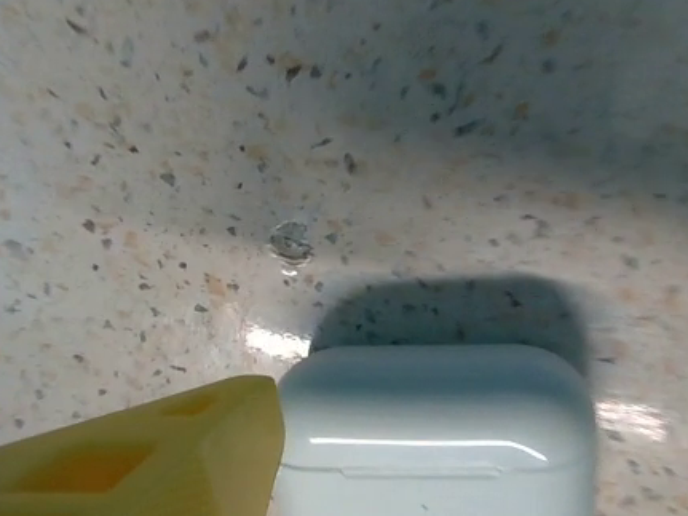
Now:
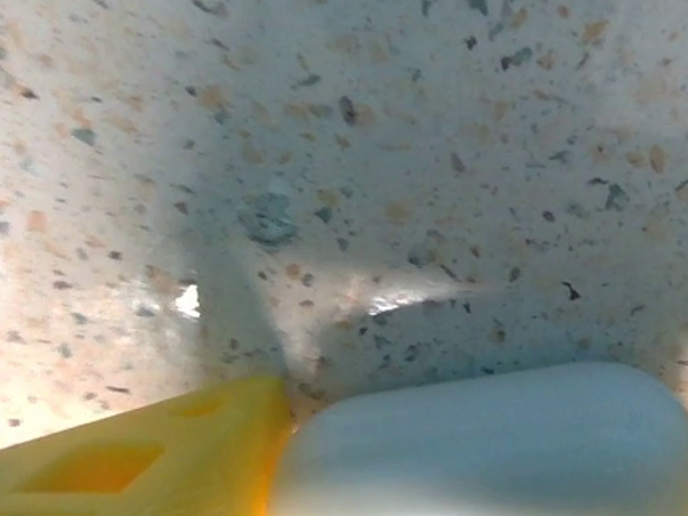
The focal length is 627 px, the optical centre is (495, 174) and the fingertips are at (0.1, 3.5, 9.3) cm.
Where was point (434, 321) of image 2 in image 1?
[411, 321]
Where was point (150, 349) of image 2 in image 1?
[203, 336]
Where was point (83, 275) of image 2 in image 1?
[160, 279]
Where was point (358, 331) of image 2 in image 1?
[355, 327]
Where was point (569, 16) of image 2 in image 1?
[502, 99]
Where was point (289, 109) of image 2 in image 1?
[309, 162]
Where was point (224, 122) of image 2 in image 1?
[263, 170]
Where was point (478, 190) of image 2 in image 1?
[441, 222]
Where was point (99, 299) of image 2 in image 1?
[170, 298]
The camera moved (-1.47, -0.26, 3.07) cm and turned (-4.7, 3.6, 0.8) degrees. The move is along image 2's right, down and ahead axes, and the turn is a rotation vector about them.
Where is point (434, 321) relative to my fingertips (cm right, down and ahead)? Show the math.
In image 1: (411, 321)
Lens distortion: small
Without the rotation = (411, 321) rotated by (4.7, -3.6, -0.8) degrees = (374, 270)
Disparity in x = 374 - 434 = -60 px
Pixels from centre = 374 - 495 = -121 px
Depth = (focal length * move right - pixels from centre * move ahead) / disparity = (627 * (-1.47) - (-121) * 3.07) / (-60) = (-921.69 - (-371.47)) / (-60) = -550.22 / (-60) = 9.2 cm
Right of the camera = (x - centre x) * depth / focal length = (434 - 495) * 9.2 / 627 = -0.9 cm
Down from the camera = (y - centre y) * depth / focal length = (321 - 174) * 9.2 / 627 = 2.2 cm
From the fingertips = (right, down, depth) - fingertips = (-0.9, 2.2, 9.2) - (0.1, 3.5, 9.3) = (-1.0, -1.3, -0.1) cm
Between the fingers? maybe
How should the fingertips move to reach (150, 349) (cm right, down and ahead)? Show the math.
In image 1: (203, 336)
Lens distortion: small
Without the rotation = (203, 336) rotated by (4.7, -3.6, -0.8) degrees = (161, 291)
Disparity in y = 291 - 349 = -58 px
Pixels from centre = 291 - 174 = 117 px
Depth = (focal length * move down - pixels from centre * move ahead) / disparity = (627 * (-0.26) - 117 * 3.07) / (-58) = (-163.02 - 359.19) / (-58) = -522.21 / (-58) = 9.0 cm
Right of the camera = (x - centre x) * depth / focal length = (150 - 495) * 9.0 / 627 = -5.0 cm
Down from the camera = (y - centre y) * depth / focal length = (349 - 174) * 9.0 / 627 = 2.5 cm
From the fingertips = (right, down, depth) - fingertips = (-5.0, 2.5, 9.0) - (0.1, 3.5, 9.3) = (-5.1, -1.0, -0.3) cm
Between the fingers? no
